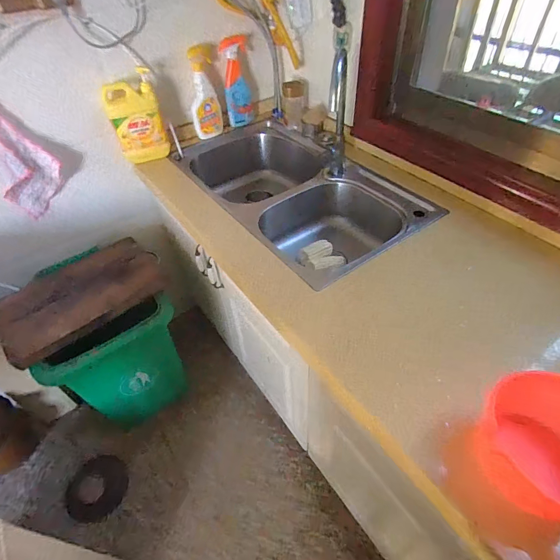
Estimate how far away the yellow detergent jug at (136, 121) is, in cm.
106.9
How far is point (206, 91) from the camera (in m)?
1.141
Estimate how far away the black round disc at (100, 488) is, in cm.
121.7
